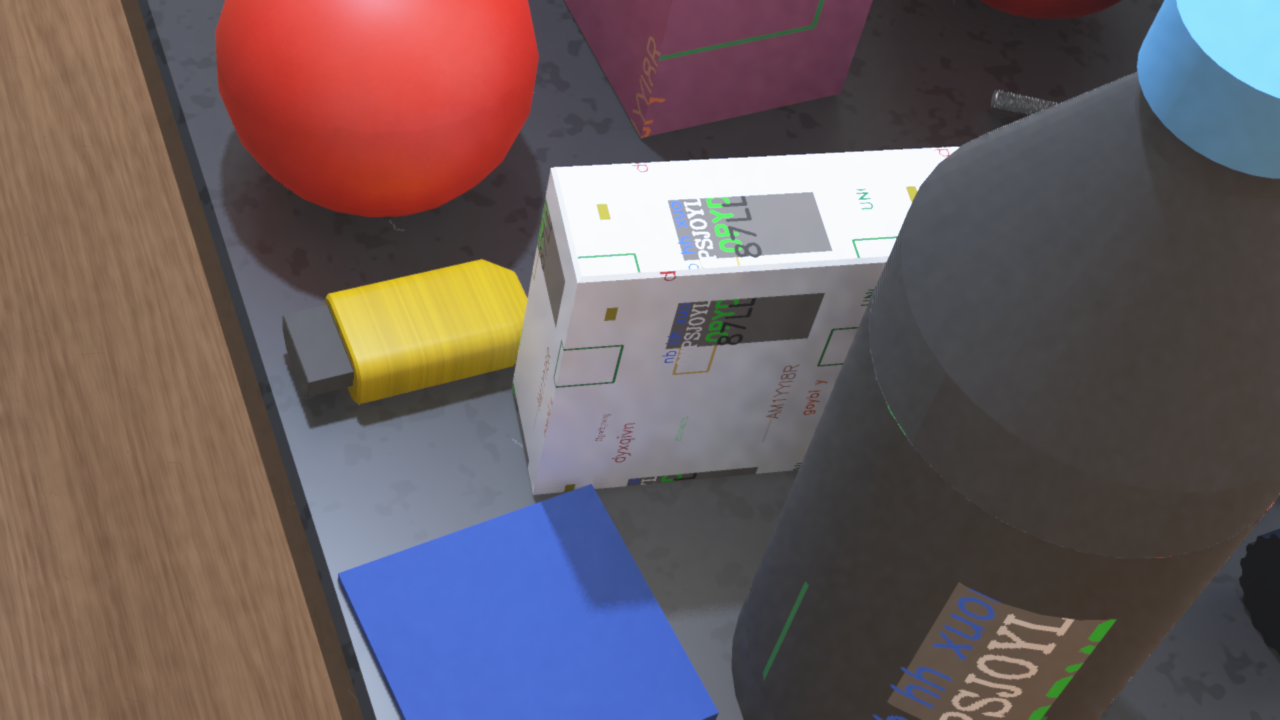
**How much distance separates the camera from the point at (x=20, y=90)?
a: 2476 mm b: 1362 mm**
b

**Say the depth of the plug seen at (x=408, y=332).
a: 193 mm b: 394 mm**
b

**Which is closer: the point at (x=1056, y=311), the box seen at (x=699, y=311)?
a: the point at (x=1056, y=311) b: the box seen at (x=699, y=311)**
a

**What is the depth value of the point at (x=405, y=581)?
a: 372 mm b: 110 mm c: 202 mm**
a

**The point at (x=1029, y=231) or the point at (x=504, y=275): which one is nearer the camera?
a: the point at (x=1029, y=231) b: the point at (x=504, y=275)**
a

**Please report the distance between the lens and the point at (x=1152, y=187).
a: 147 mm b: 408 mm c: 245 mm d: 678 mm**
c

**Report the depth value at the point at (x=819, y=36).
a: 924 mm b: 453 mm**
b

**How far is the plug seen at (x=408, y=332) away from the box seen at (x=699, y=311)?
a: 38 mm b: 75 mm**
b

